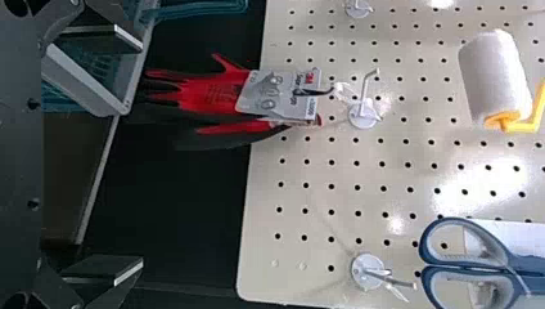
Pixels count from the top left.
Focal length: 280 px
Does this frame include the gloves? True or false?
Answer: true
